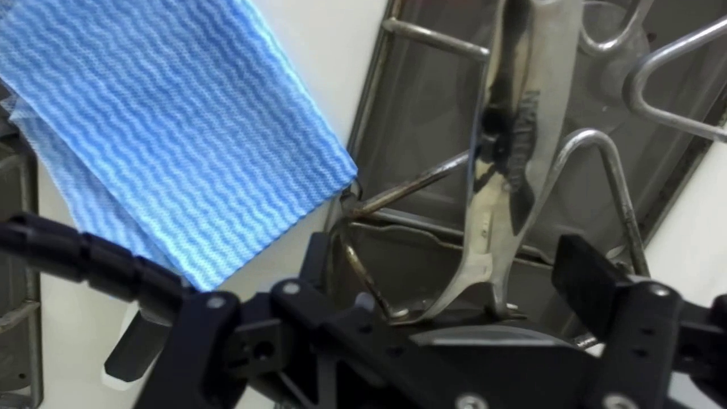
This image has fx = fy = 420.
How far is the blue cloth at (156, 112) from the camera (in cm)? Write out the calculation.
Real size ~ 14.2 cm
Opposite edges: (53, 178), (274, 38)
Apparent size = sqrt((274 - 53)**2 + (178 - 38)**2) = 262 px
Distance from the camera = focal length * real size / apparent size = 420 * 14.2 / 262 = 22.8 cm
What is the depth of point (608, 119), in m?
0.251
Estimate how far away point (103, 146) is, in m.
0.219
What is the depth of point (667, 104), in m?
0.259
